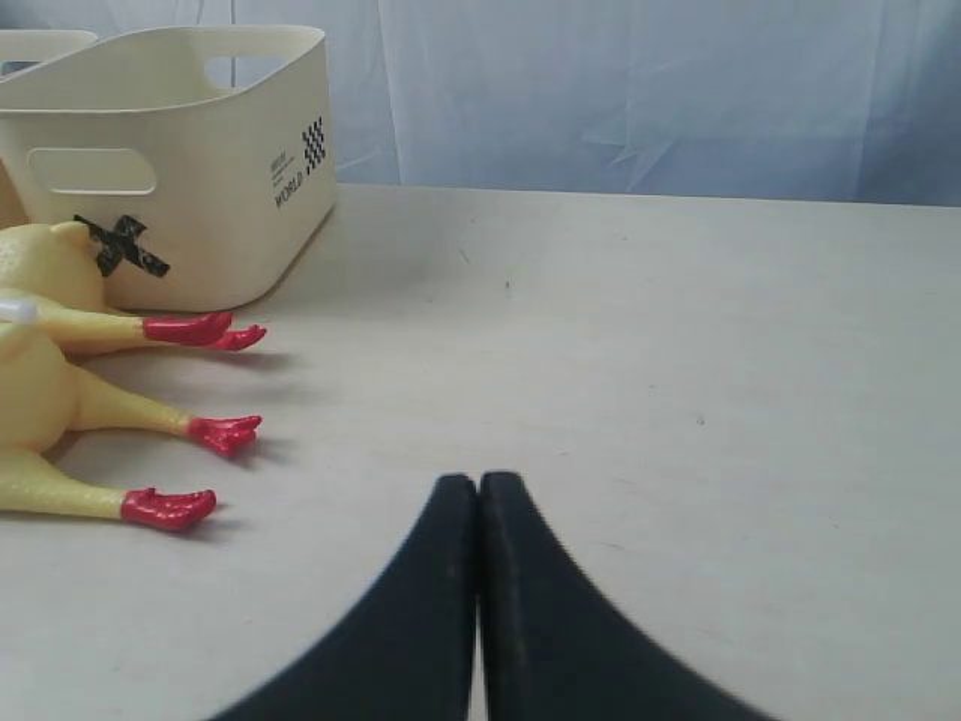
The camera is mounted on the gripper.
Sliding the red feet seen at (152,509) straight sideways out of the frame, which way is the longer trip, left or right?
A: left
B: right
B
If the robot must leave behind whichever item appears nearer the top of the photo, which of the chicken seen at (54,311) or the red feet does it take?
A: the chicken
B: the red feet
B
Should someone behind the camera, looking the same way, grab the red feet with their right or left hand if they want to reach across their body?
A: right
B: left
A
